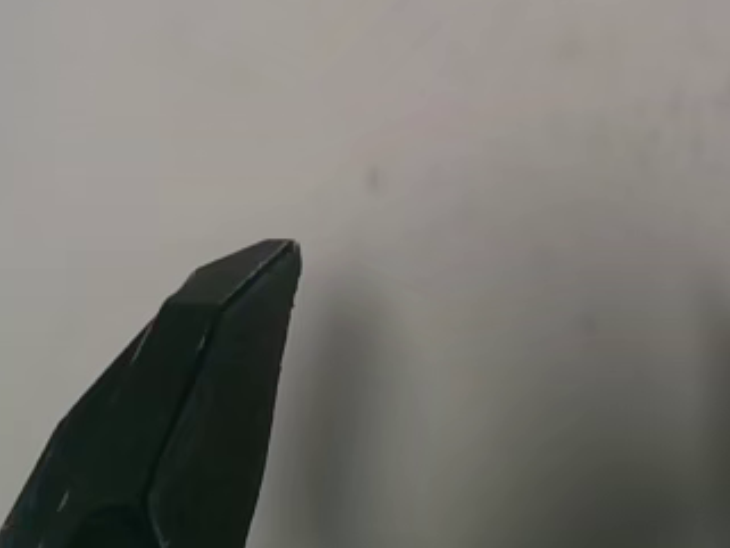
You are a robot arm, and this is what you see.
Question: Is the point at column 67, row 51 farther from the camera than the point at column 126, row 480?
[A] No
[B] Yes
Answer: [B] Yes

Question: How far from the camera would you say the point at column 39, row 255 is?
[A] 24.0 centimeters
[B] 15.5 centimeters
Answer: [B] 15.5 centimeters

Question: Depth to the point at column 571, row 17, please.
[A] 4.5 centimeters
[B] 8.6 centimeters
[C] 16.6 centimeters
Answer: [C] 16.6 centimeters

Question: Tell me the distance from the viewpoint to the point at column 628, row 467.
[A] 16.3 centimeters
[B] 25.7 centimeters
Answer: [A] 16.3 centimeters

Question: Roughly how far is the point at column 571, row 17 from the point at column 417, row 287 in the actual scene?
[A] 3.0 centimeters
[B] 11.8 centimeters
[C] 6.0 centimeters
[D] 1.5 centimeters
Answer: [C] 6.0 centimeters

Question: Estimate the camera's range to the point at column 417, row 287.
[A] 69.8 centimeters
[B] 16.1 centimeters
[C] 33.5 centimeters
[D] 7.7 centimeters
Answer: [B] 16.1 centimeters

Question: From the camera, how far is the point at column 317, row 496?
[A] 9.1 centimeters
[B] 27.2 centimeters
[C] 15.8 centimeters
[D] 47.0 centimeters
Answer: [C] 15.8 centimeters

